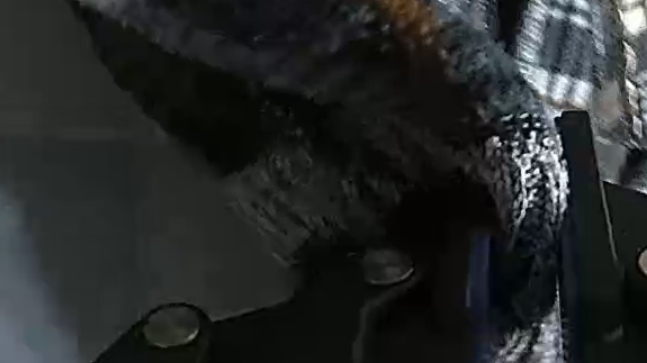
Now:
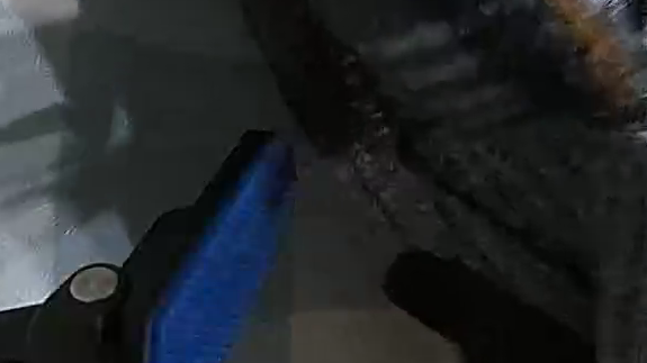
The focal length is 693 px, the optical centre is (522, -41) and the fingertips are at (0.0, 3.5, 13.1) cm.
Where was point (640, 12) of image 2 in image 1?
[510, 20]
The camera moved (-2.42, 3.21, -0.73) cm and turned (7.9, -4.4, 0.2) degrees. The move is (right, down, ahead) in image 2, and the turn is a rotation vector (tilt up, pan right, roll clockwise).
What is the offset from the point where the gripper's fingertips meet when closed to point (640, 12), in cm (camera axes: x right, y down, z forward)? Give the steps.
Same point in image 1: (510, 20)
Lens distortion: small
Corrected for the turn = (510, 20) rotated by (-7.9, 4.4, -0.2) degrees = (564, 118)
Shift in y = 118 − 12 = 106 px
Pixels from centre = 118 − (-41) = 159 px
Depth = (focal length × move down − pixels from centre × move ahead) / shift = (693 × 3.21 − 159 × (-0.73)) / 106 = (2224.53 − (-116.07)) / 106 = 2340.6 / 106 = 22.1 cm
Right of the camera = (x − centre x) × depth / focal length = (640 − 522) × 22.1 / 693 = 3.8 cm
Down from the camera = (y − centre y) × depth / focal length = (12 − (-41)) × 22.1 / 693 = 1.7 cm
Offset = (right, down, depth) − fingertips = (3.8, 1.7, 22.1) − (0.0, 3.5, 13.1) = (3.8, -1.8, 9.0) cm
Between the fingers? no
